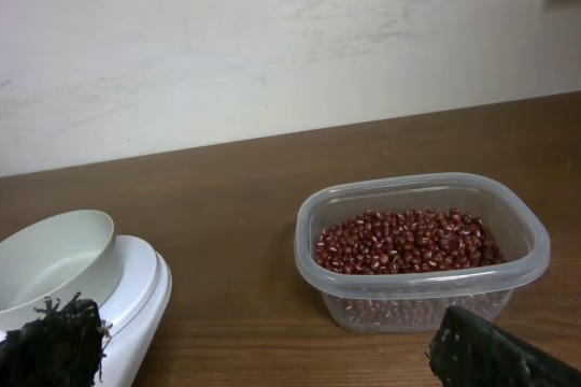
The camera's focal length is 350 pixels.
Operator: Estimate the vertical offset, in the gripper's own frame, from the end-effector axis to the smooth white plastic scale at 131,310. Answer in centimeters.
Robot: Down 12.9 cm
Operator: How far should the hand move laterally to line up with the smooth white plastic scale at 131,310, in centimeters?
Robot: Left 11.4 cm
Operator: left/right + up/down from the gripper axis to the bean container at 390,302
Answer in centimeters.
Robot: Right 7.5 cm, then down 8.7 cm
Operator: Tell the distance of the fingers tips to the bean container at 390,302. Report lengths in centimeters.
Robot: About 15.5 cm
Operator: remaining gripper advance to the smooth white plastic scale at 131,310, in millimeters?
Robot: About 141 mm
